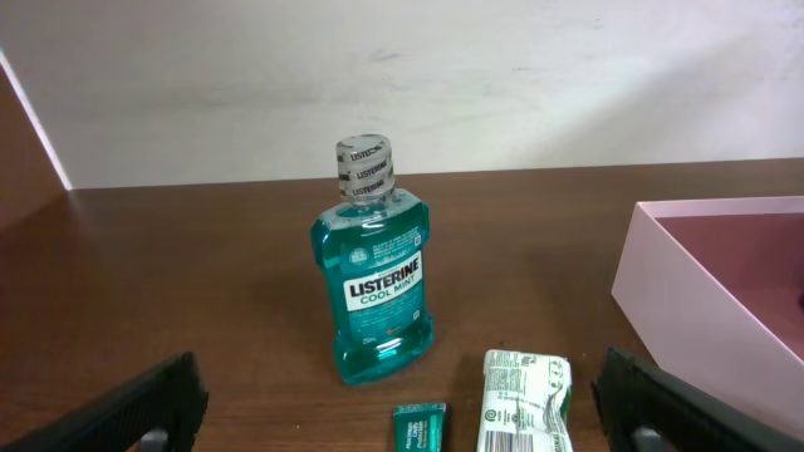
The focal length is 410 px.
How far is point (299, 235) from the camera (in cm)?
48.6
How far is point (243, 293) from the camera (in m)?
0.40
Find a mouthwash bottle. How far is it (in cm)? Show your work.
Pixel: (369, 234)
Edges: (320, 266), (422, 248)
Size in the image = √((422 - 320)² + (266 - 248)²) = 104 px
Actual size ≈ 6.6 cm
Distance = focal length × actual size / size in the image = 410 × 6.6 / 104 = 26.0 cm
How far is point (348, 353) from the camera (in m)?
0.28
